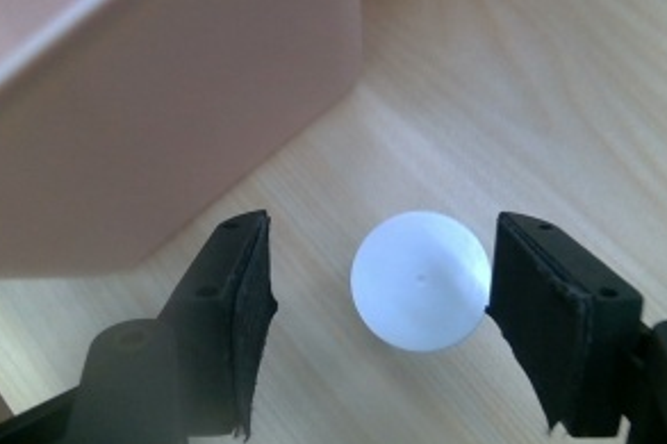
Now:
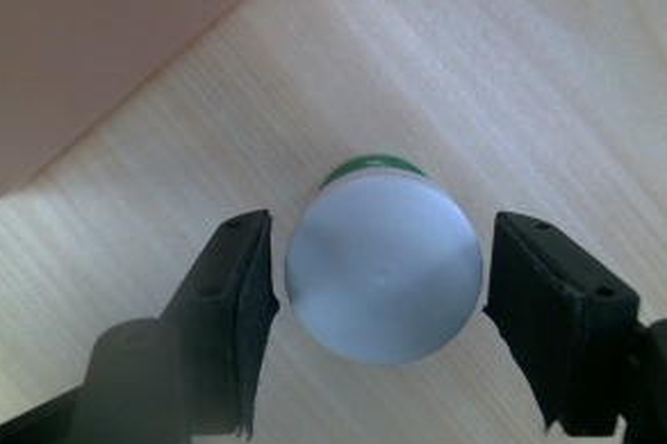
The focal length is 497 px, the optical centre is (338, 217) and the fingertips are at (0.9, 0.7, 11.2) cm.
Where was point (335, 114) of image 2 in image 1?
[373, 200]
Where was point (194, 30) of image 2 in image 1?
[270, 148]
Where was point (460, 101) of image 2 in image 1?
[467, 187]
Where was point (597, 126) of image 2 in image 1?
[571, 199]
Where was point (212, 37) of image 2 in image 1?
[284, 152]
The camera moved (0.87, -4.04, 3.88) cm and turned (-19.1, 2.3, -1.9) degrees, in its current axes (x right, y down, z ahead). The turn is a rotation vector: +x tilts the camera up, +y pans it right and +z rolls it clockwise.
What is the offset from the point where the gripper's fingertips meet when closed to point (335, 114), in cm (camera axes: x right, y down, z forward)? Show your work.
In image 1: (373, 200)
Lens distortion: small
Without the rotation = (373, 200) rotated by (19.1, -2.3, 1.9) degrees = (358, 27)
Shift in y = 27 − 114 = -87 px
Pixels from centre = 27 − 217 = -190 px
Depth = (focal length × move down − pixels from centre × move ahead) ÷ shift = (497 × (-4.04) − (-190) × 3.88) ÷ (-87) = (-2007.88 − (-737.2)) ÷ (-87) = -1270.68 ÷ (-87) = 14.6 cm
Right of the camera = (x − centre x) × depth ÷ focal length = (335 − 338) × 14.6 ÷ 497 = -0.1 cm
Down from the camera = (y − centre y) × depth ÷ focal length = (114 − 217) × 14.6 ÷ 497 = -3.0 cm
Offset = (right, down, depth) − fingertips = (-0.1, -3.0, 14.6) − (0.9, 0.7, 11.2) = (-1.0, -3.7, 3.4) cm
Between the fingers? no
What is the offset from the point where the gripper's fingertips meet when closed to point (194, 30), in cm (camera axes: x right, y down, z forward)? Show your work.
In image 1: (270, 148)
Lens distortion: small
Without the rotation = (270, 148) rotated by (19.1, -2.3, 1.9) degrees = (246, -40)
Shift in y = -40 − 30 = -70 px
Pixels from centre = -40 − 217 = -257 px
Depth = (focal length × move down − pixels from centre × move ahead) ÷ shift = (497 × (-4.04) − (-257) × 3.88) ÷ (-70) = (-2007.88 − (-997.16)) ÷ (-70) = -1010.72 ÷ (-70) = 14.4 cm
Right of the camera = (x − centre x) × depth ÷ focal length = (194 − 338) × 14.4 ÷ 497 = -4.2 cm
Down from the camera = (y − centre y) × depth ÷ focal length = (30 − 217) × 14.4 ÷ 497 = -5.4 cm
Offset = (right, down, depth) − fingertips = (-4.2, -5.4, 14.4) − (0.9, 0.7, 11.2) = (-5.1, -6.1, 3.2) cm
Between the fingers? no
